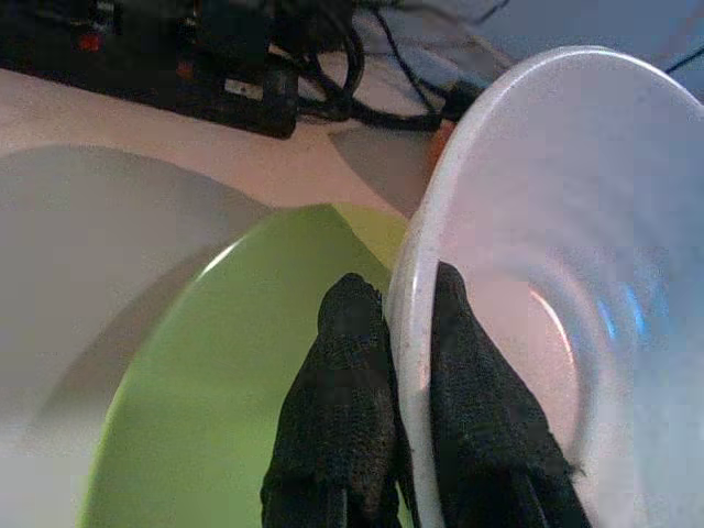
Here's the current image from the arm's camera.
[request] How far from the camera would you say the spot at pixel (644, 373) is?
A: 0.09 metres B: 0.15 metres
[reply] B
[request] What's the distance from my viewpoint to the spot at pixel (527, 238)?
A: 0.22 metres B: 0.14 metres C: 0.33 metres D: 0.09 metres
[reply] B
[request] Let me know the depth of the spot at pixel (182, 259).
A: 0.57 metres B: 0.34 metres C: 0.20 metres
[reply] C
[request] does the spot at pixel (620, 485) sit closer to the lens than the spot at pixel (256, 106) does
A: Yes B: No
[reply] A
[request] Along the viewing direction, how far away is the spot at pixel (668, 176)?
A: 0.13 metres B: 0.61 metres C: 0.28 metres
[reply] A
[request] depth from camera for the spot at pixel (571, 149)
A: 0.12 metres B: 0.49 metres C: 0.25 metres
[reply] A
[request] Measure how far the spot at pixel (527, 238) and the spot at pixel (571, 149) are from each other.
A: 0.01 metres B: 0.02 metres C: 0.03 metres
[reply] C
